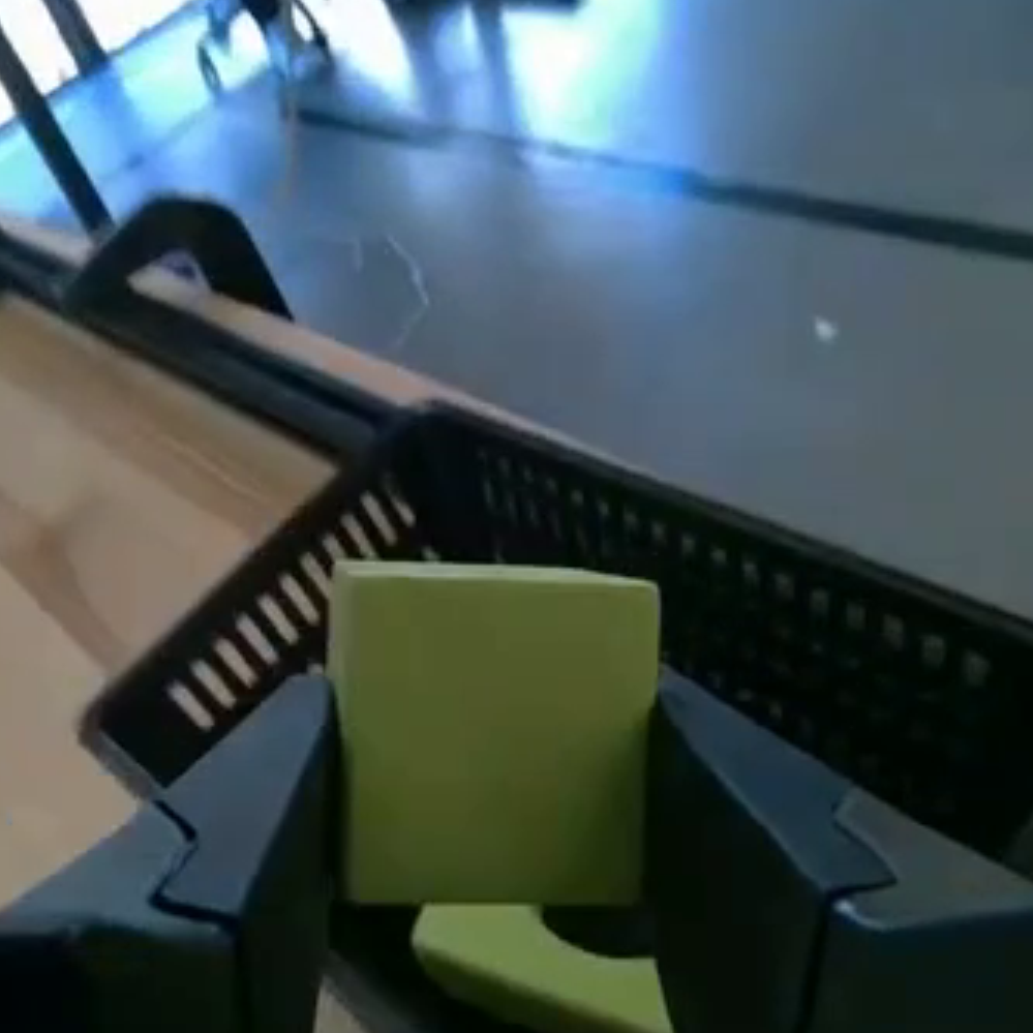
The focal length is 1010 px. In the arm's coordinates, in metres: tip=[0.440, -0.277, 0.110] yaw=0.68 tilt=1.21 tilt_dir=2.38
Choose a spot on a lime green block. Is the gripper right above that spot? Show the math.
Lime green block: pixel (497, 736)
Spot straight below the gripper: (480, 713)
Offset right in the picture ≈ 0.003 m
Offset up in the picture ≈ -0.012 m
Picture right, in the arm's axes = (cos(yaw), sin(yaw)) = (cos(0.68), sin(0.68)) = (0.778, 0.629)
Picture up, in the arm's axes = (-sin(yaw), cos(yaw)) = (-0.629, 0.778)
Move = offset right × picture right + offset up × picture up = 0.003 × (0.778, 0.629) + (-0.012) × (-0.629, 0.778) = (0.010, -0.007) m
New position = tip + move = (0.440, -0.277) + (0.010, -0.007) = (0.450, -0.284) m
Distance to move = √(0.010² + (-0.007)²) = 0.012 m
Lined up (within 0.02 m)? 0.012 < 0.02, so yes
